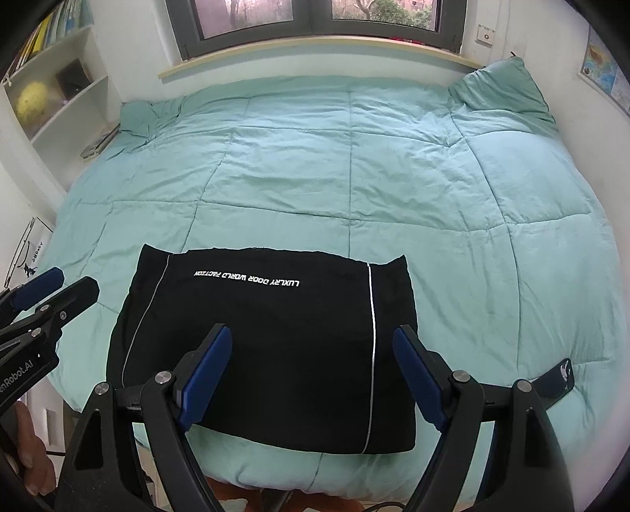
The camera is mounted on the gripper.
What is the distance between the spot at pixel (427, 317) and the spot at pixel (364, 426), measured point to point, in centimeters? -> 21.5 centimeters
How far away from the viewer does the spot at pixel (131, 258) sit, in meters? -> 0.492 meters
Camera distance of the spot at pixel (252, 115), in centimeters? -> 73.6 centimeters
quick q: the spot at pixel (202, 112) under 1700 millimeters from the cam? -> yep
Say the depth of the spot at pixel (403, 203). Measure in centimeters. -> 51.1 centimeters
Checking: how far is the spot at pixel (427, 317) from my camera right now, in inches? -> 14.9 inches
